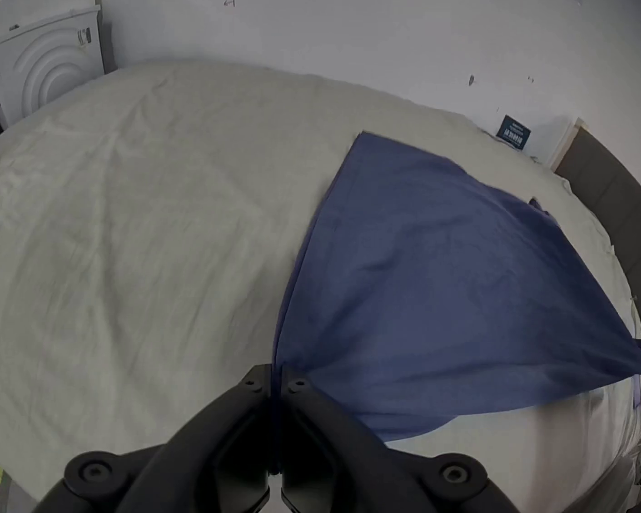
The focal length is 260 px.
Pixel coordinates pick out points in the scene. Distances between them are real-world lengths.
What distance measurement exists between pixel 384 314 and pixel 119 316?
0.716ft

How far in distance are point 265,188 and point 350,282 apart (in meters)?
0.152

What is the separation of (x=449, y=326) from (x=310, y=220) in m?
0.176

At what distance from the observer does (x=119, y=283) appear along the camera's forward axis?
0.577 feet

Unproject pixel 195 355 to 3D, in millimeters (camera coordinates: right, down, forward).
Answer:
(-89, 73, 163)

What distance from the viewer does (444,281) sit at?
0.821ft

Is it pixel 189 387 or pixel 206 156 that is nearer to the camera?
pixel 189 387

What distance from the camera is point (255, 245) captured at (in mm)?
237

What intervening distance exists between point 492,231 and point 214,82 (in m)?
0.702

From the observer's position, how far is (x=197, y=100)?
1.418 ft

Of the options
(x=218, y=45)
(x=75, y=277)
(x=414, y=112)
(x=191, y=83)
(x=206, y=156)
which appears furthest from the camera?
(x=218, y=45)

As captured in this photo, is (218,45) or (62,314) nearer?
(62,314)

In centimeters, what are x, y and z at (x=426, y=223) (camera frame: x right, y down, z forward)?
(12.8, -3.9, 29.6)

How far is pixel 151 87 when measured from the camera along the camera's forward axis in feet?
1.552

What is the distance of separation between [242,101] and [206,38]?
0.681 m

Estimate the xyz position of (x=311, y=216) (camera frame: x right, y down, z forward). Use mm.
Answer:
(-9, -43, 277)

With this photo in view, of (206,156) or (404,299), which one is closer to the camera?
(404,299)

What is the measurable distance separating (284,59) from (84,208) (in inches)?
36.96

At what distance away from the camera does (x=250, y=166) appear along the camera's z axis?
31.1 cm

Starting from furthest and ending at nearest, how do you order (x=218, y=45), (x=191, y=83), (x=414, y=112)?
(x=218, y=45)
(x=414, y=112)
(x=191, y=83)

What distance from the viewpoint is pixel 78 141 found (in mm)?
281

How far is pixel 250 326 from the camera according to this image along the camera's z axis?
0.189 meters

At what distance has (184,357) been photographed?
6.28 inches
